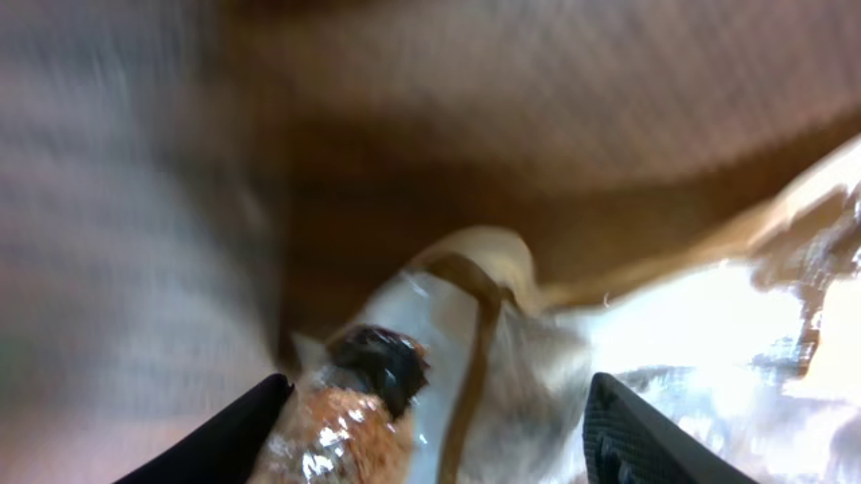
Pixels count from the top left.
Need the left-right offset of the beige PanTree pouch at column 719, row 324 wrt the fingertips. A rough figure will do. Right: 6 centimeters.
